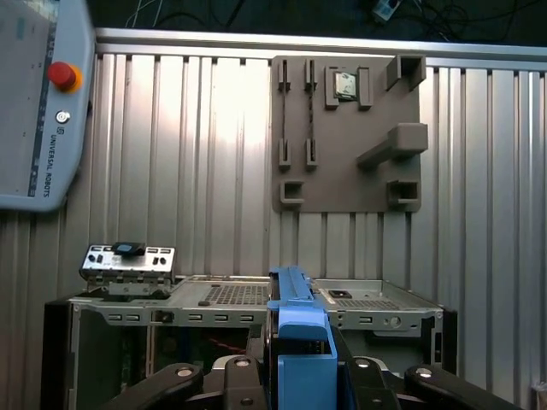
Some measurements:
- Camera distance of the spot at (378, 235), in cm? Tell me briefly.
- The spot at (378, 235) has a depth from the camera of 47.2 cm.
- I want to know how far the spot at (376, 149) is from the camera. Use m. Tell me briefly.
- Looking through the camera, the spot at (376, 149) is about 0.387 m away.
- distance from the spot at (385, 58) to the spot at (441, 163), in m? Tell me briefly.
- Going straight from the spot at (385, 58) to the spot at (441, 163) covers 0.168 m.
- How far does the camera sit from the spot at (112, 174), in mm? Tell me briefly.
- In this image, the depth of the spot at (112, 174) is roughly 460 mm.
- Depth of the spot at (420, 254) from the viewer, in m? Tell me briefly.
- From the lens, the spot at (420, 254) is about 0.471 m away.
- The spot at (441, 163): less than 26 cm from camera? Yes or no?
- no
